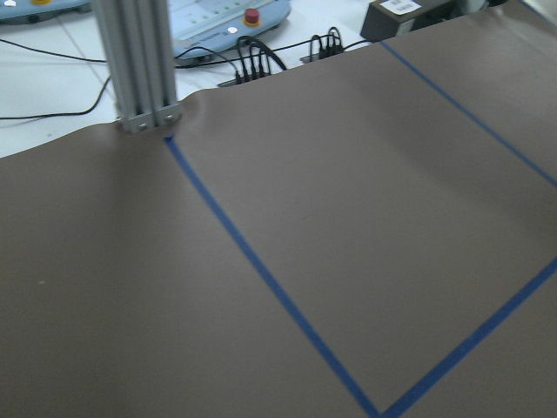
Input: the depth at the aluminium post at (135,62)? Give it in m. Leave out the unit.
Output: 0.40
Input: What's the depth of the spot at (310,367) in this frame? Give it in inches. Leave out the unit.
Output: 13
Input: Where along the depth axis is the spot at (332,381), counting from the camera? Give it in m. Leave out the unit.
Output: 0.34
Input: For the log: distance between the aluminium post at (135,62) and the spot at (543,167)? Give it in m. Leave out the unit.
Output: 0.51
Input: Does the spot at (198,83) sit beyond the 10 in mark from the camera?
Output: yes
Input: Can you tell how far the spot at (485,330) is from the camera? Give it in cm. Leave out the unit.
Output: 38
